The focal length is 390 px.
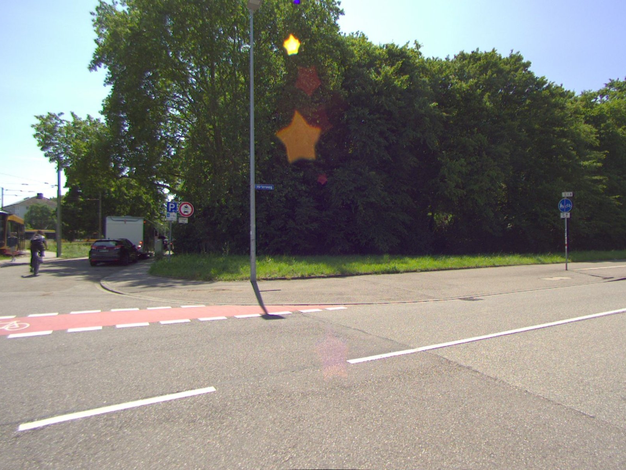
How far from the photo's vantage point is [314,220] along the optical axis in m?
25.2

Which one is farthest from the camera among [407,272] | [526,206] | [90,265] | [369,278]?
[526,206]

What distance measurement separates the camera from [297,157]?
91.7 ft

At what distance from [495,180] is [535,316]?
2230 cm

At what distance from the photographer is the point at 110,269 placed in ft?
57.5

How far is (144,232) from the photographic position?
31.4m

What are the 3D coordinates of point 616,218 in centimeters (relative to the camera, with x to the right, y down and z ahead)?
(2889, -150, 3542)

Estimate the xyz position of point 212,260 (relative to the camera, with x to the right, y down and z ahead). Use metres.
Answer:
(-4.22, 1.05, 16.48)

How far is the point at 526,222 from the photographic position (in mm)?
28410

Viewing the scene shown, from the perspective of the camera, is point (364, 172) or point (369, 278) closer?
point (369, 278)

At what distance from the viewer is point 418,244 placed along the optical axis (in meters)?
27.0

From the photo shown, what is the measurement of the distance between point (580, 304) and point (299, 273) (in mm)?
7963

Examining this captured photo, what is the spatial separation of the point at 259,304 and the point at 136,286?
4.44 m

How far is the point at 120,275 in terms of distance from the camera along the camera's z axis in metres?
14.4

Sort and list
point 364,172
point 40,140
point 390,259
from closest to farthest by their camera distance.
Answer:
point 390,259, point 364,172, point 40,140

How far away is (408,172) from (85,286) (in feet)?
80.0

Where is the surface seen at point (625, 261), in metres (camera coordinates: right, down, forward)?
(16.91, 1.38, 20.04)

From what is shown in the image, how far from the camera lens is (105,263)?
2087 cm

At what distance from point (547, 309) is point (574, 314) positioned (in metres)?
0.73

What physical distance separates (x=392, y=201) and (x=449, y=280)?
14876 mm

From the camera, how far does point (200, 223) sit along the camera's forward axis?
26822 millimetres

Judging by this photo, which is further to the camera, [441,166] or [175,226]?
[175,226]
